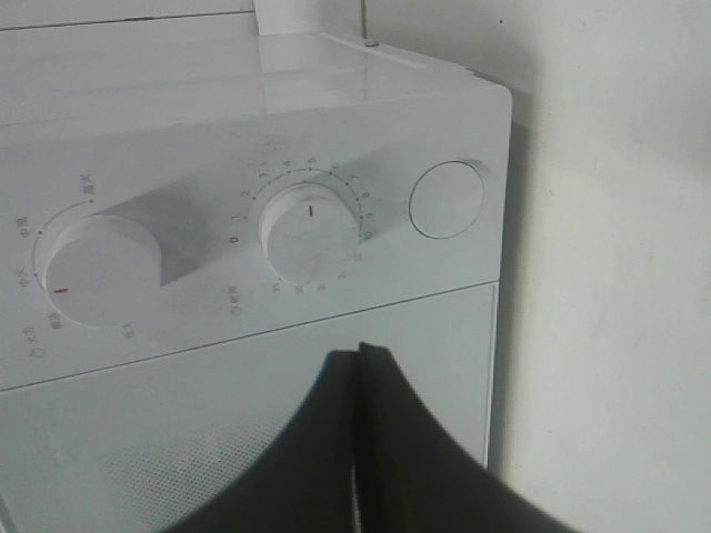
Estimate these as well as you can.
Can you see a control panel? Yes
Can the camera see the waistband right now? No
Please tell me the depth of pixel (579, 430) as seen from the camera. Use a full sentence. Pixel (579, 430) is at a depth of 25.3 centimeters.
